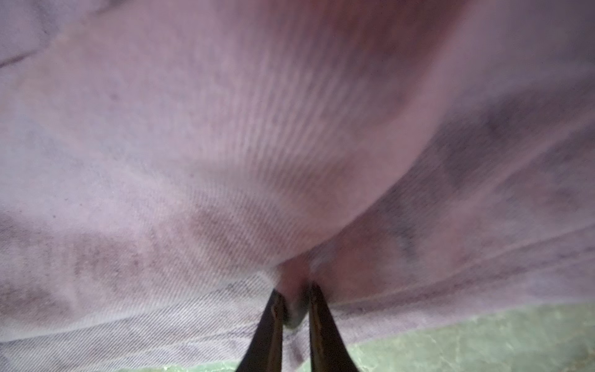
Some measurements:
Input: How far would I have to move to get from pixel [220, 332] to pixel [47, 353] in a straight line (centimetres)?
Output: 9.0
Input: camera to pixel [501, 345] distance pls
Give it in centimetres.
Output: 9.0
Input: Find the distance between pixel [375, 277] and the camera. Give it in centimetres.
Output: 9.0
